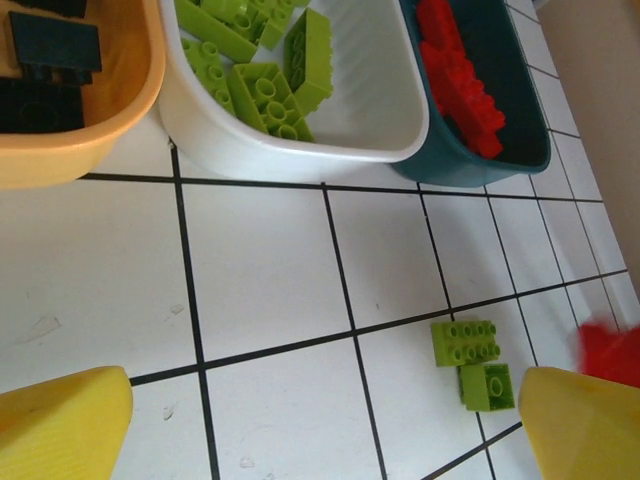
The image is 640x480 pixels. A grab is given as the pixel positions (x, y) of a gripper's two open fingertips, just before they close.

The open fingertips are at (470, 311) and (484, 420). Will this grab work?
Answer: Yes

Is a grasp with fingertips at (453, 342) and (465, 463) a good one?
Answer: No

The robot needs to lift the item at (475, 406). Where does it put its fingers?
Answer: [[461, 307], [477, 426]]

